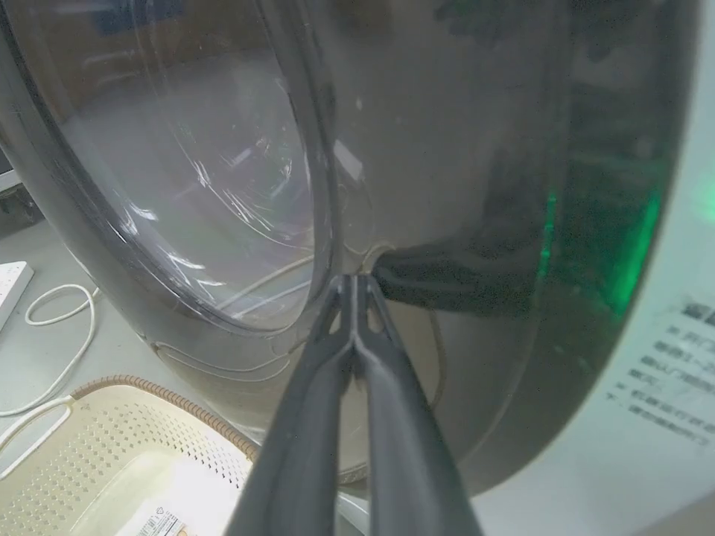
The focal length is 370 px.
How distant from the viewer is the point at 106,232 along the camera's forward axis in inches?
12.71

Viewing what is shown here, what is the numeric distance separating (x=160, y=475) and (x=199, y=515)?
3.39 inches

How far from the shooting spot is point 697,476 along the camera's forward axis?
11.4cm

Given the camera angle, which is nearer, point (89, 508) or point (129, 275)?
point (129, 275)

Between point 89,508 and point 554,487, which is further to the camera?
point 89,508

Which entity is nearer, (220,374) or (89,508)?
(220,374)

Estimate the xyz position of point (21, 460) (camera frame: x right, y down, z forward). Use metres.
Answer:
(-0.382, 0.219, 0.384)

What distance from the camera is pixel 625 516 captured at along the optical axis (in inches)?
5.68

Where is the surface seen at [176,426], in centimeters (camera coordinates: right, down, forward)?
(-23.9, 21.0, 47.1)

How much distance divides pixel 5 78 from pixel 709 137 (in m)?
0.421

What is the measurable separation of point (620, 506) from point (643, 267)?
11.5 cm

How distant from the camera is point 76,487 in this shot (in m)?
0.453

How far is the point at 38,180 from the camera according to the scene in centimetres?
30.8

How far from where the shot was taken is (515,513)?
7.38 inches

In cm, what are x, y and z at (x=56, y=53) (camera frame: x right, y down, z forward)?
(-23.1, -16.5, 26.1)

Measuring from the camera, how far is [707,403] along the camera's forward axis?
9.9cm

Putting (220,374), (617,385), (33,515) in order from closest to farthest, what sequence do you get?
(617,385) < (220,374) < (33,515)

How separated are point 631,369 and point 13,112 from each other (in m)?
0.436

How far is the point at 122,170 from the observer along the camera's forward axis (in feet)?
1.059

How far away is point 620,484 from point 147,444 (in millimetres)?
587

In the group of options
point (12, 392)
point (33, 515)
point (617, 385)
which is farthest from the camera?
point (12, 392)

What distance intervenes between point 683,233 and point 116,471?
662 millimetres

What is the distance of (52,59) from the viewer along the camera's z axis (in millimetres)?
265
